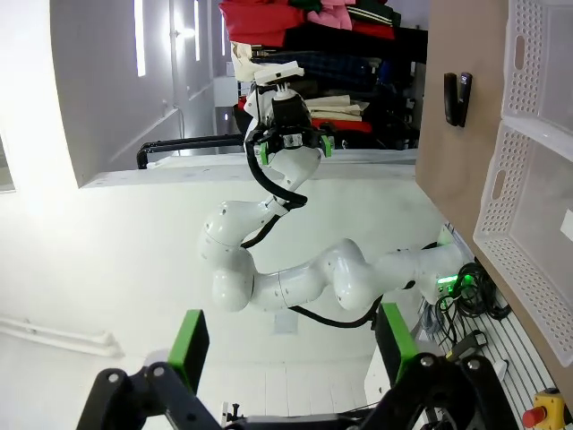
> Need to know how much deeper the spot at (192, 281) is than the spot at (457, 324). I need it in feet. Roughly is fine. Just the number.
4
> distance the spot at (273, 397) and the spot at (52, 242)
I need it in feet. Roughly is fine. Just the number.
7
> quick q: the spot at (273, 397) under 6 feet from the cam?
No.
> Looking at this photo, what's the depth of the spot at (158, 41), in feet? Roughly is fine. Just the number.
10
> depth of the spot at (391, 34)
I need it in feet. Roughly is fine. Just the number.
5
